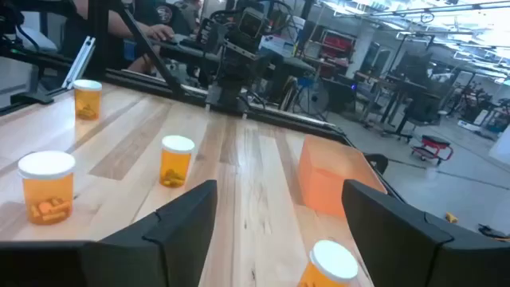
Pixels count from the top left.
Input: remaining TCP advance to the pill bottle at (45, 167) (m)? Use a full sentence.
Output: Along the gripper's pointing direction, the pill bottle at (45, 167) lies ahead of the fingertips by 0.132 metres.
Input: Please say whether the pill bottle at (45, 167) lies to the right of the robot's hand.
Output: Nope
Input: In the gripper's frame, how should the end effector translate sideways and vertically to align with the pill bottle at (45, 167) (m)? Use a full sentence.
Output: The alignment correction needed for the pill bottle at (45, 167) in the tool frame is 0.218 metres left and 0.054 metres down.
